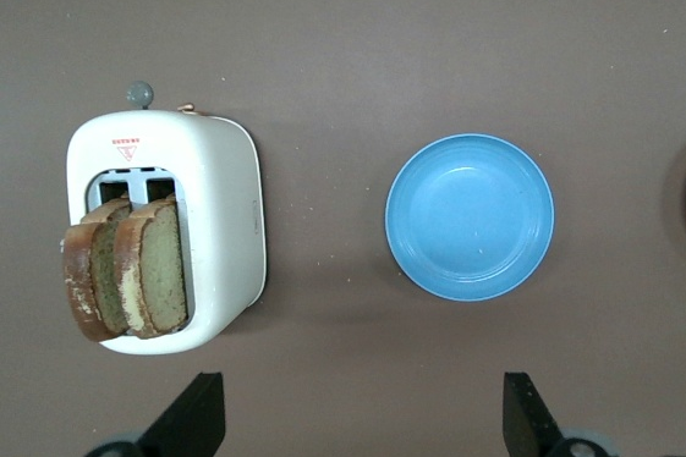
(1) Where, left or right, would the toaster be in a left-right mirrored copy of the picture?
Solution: right
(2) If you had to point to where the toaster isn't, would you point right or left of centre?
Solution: right
